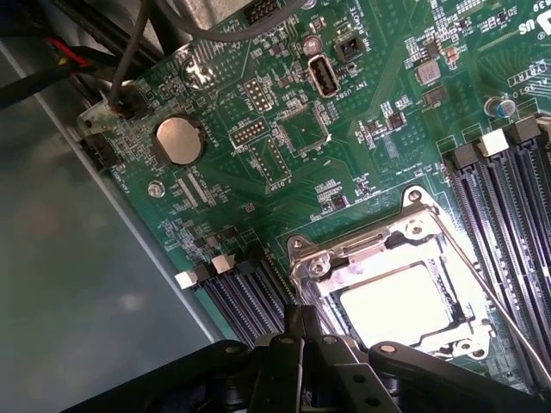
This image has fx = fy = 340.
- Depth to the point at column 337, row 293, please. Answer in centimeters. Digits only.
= 16.4
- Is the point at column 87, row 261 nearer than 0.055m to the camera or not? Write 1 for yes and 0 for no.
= 0
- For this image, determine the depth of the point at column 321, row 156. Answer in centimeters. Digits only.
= 14.3
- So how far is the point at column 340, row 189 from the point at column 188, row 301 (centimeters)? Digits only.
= 9.6
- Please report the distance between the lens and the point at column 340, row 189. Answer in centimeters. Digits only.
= 14.8
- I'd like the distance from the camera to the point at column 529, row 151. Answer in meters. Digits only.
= 0.126
